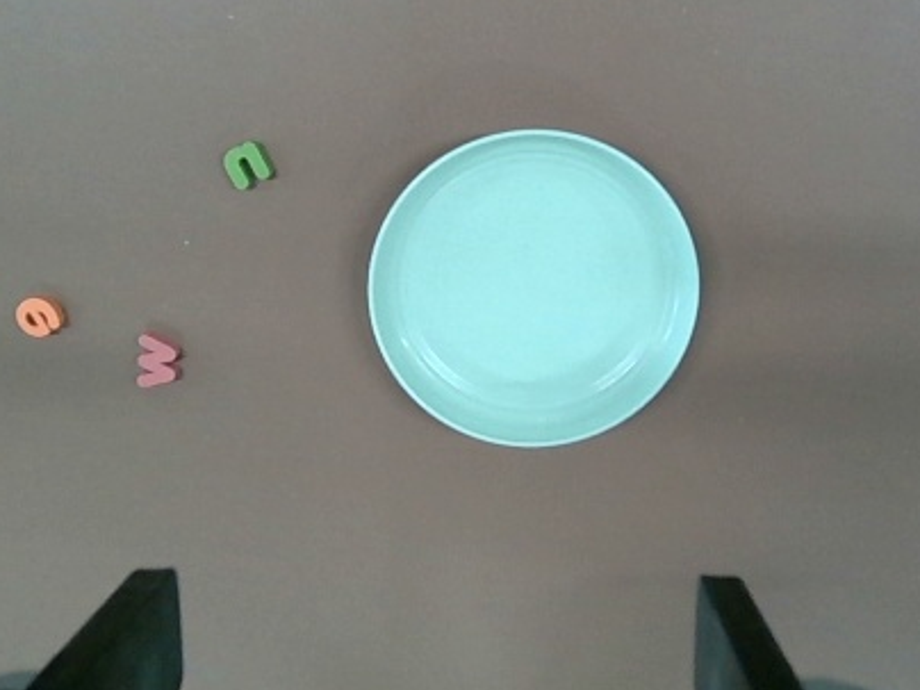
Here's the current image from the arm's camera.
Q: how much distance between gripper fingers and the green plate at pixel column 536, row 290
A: 15.3 in
